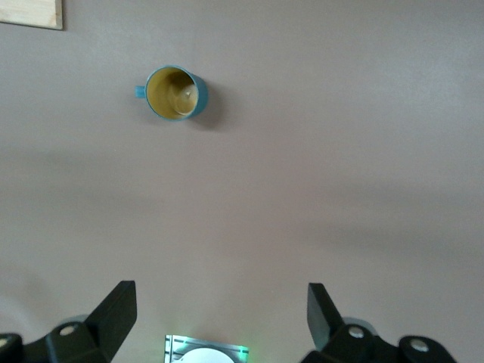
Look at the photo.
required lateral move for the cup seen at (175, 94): left
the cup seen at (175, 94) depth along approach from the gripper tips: 0.391 m
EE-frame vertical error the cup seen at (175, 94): 0.177 m up
